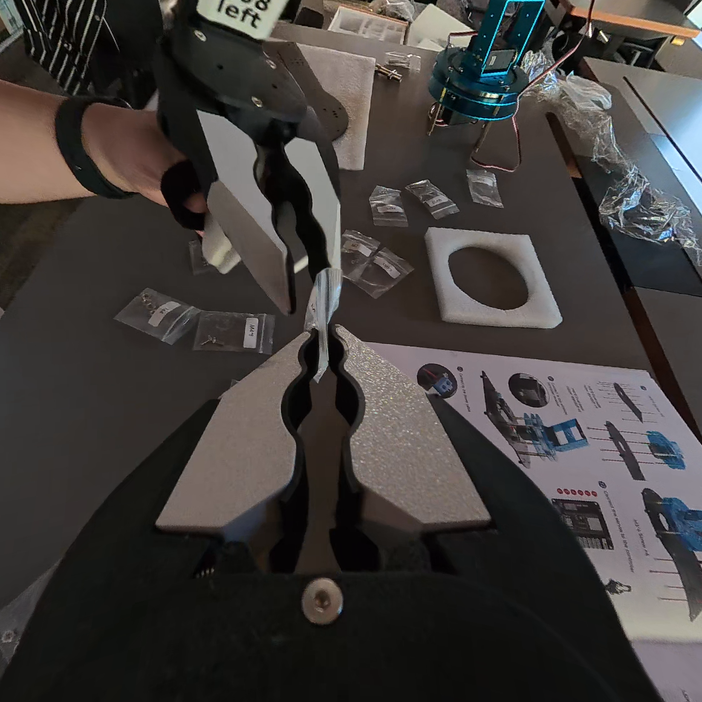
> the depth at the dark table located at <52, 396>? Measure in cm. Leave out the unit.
23.5
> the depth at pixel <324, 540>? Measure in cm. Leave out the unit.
22.0
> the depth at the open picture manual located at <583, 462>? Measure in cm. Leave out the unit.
27.1
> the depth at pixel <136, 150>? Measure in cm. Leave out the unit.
20.5
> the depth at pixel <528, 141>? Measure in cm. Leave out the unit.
53.7
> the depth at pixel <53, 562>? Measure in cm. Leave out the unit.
18.7
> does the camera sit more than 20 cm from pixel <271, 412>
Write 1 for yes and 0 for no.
0
